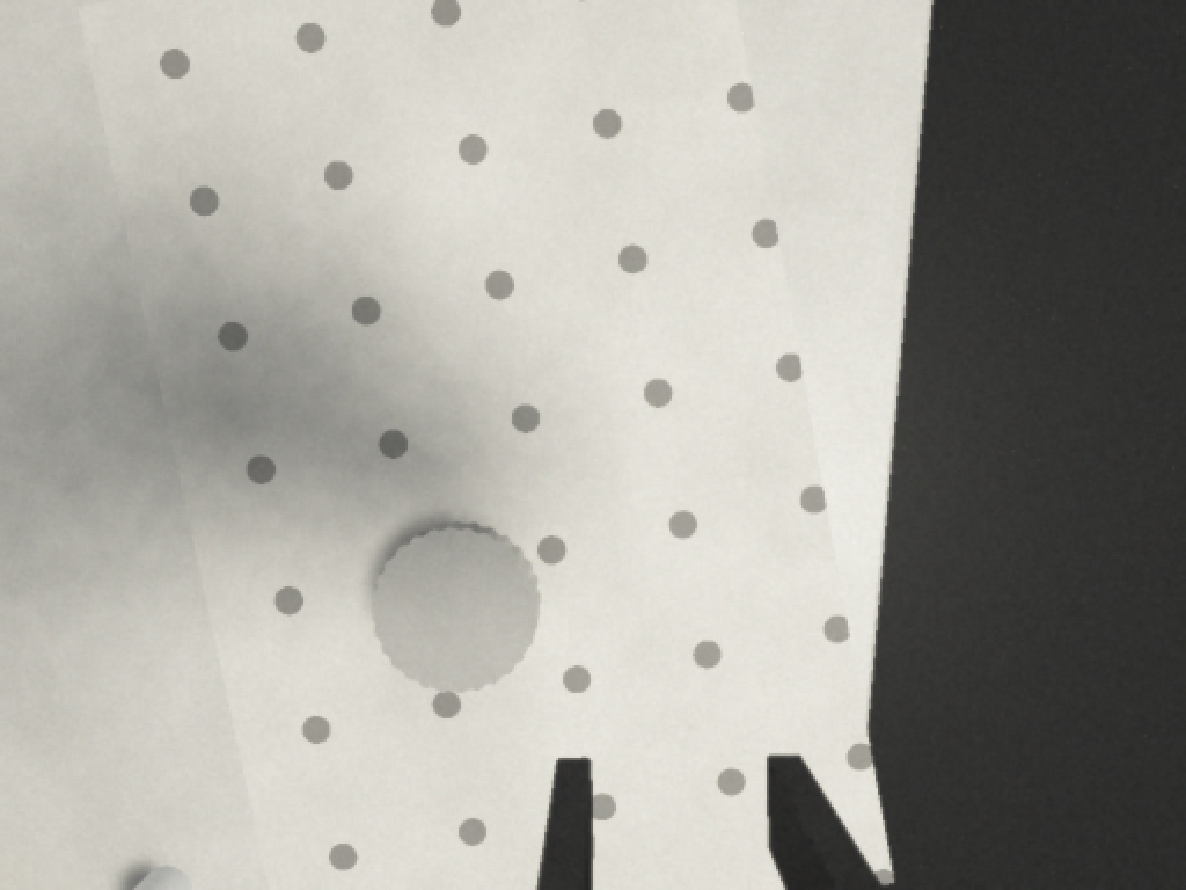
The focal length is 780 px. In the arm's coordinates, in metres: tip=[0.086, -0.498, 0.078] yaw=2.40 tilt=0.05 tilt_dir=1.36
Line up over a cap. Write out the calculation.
Cap: at (457, 608)
Spot straight below the gripper: (623, 566)
Gap right in the picture ≈ -0.060 m
Gap up in the picture ≈ -0.012 m
Picture right, in the arm's axes = (cos(yaw), sin(yaw)) = (cos(2.40), sin(2.40)) = (-0.737, 0.675)
Picture up, in the arm's axes = (-sin(yaw), cos(yaw)) = (-0.675, -0.737)
Move = gap right × picture right + gap up × picture up = -0.060 × (-0.737, 0.675) + (-0.012) × (-0.675, -0.737) = (0.052, -0.032) m
Goal = tip + move = (0.086, -0.498) + (0.052, -0.032) = (0.138, -0.530) m
Length of the move = √(0.052² + (-0.032)²) = 0.061 m
Lined up already (within 0.02 m)? 0.061 ≥ 0.02, so no
